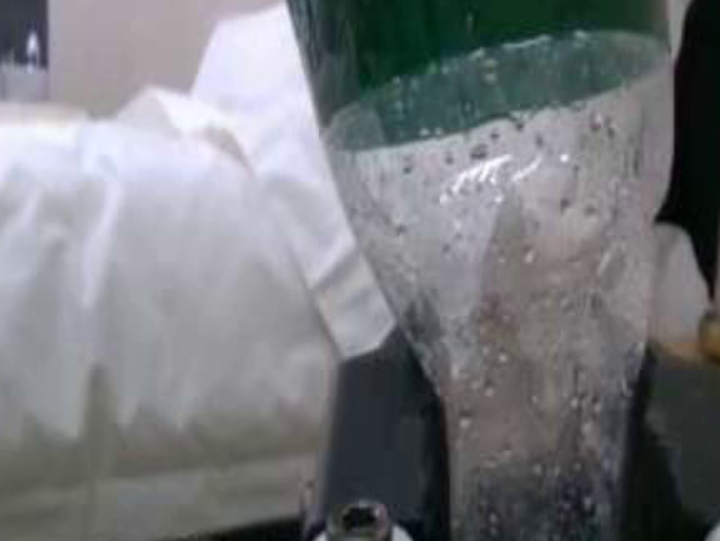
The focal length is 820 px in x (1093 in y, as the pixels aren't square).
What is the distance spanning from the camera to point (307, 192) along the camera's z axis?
706mm

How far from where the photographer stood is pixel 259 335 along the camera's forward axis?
661 mm

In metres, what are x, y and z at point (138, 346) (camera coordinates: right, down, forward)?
(-0.159, 0.042, 0.613)

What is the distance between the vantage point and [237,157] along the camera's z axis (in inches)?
28.33

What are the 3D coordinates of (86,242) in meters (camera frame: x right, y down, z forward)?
(-0.194, -0.014, 0.611)

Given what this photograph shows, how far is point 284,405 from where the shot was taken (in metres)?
0.67

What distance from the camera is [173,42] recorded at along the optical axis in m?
2.21

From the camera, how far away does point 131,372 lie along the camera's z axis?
1.993 ft

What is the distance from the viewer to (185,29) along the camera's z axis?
218.4cm

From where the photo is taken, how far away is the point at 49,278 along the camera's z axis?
1.935 feet

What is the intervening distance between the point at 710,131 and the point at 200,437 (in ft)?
2.60

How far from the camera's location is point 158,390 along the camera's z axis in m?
0.62

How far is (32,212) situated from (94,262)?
4.8 cm

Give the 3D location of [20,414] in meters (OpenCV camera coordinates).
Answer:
(-0.225, 0.073, 0.567)
